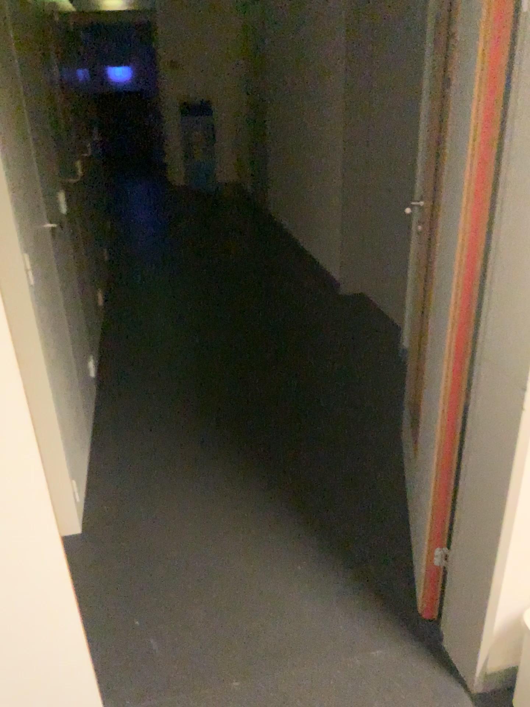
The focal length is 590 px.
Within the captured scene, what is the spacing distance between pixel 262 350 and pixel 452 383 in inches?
81.0

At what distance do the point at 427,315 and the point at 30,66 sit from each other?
187cm

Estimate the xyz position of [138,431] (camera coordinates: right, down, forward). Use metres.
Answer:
(-0.56, 0.38, 2.66)

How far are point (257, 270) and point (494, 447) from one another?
355cm

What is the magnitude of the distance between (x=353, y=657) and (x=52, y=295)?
5.08ft

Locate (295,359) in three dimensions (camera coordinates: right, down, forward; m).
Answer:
(0.17, 0.07, 3.27)

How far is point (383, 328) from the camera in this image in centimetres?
353

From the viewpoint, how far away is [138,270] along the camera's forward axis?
471 centimetres

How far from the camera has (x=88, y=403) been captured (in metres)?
2.71

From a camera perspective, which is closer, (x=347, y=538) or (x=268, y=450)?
(x=347, y=538)

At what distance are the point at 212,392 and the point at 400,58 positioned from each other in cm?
198

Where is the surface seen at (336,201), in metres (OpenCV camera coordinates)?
(0.51, -1.01, 4.15)

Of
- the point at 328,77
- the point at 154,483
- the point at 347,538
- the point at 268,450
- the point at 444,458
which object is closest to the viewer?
the point at 444,458

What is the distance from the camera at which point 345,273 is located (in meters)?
4.24

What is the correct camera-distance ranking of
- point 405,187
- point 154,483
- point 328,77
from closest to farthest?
point 154,483, point 405,187, point 328,77

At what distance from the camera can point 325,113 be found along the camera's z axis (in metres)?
4.03

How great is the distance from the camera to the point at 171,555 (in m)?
1.96

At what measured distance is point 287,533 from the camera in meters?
2.04

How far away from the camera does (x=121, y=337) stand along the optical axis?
142 inches

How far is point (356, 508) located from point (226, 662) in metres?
0.75

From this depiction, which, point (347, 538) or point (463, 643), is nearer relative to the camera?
point (463, 643)

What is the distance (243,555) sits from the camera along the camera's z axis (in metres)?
1.95

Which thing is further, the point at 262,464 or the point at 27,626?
the point at 262,464
